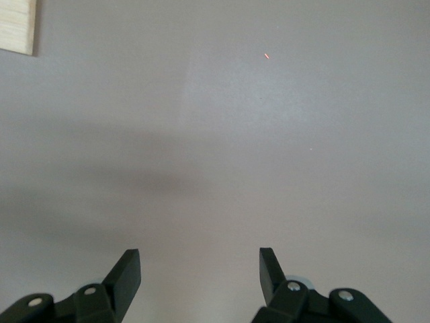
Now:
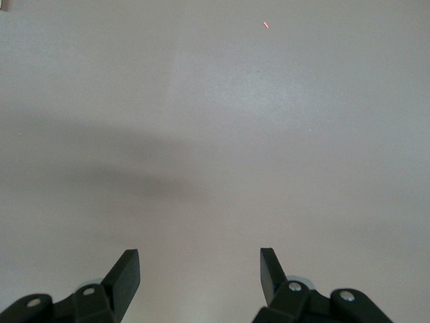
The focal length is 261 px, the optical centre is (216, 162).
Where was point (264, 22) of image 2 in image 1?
[264, 54]
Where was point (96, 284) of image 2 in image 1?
on the gripper
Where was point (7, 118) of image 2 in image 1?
[37, 149]
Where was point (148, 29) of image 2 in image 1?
[159, 66]
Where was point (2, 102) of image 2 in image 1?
[33, 135]
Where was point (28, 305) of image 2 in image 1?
on the gripper
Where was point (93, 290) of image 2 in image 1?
on the gripper
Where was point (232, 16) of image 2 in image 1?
[235, 50]
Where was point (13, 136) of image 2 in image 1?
[43, 164]
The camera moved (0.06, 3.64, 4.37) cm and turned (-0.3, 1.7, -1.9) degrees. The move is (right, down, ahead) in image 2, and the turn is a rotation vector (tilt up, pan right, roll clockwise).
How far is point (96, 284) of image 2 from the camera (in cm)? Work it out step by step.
Same point in image 1: it moves with the camera, so can't triangulate
Estimated depth ≈ 11.4 cm
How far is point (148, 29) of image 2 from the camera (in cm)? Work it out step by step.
Same point in image 1: (159, 66)
Lens distortion: small
Without the rotation = (159, 66) rotated by (0.3, -1.7, 1.9) degrees = (154, 62)
Shift in y = 62 - 29 = 33 px
Pixels from centre = 62 - 162 = -100 px
Depth = (focal length * move down - pixels from centre * move ahead) / shift = (261 * 3.64 - (-100) * 4.37) / 33 = (950.04 - (-437)) / 33 = 1387.04 / 33 = 42.0 cm
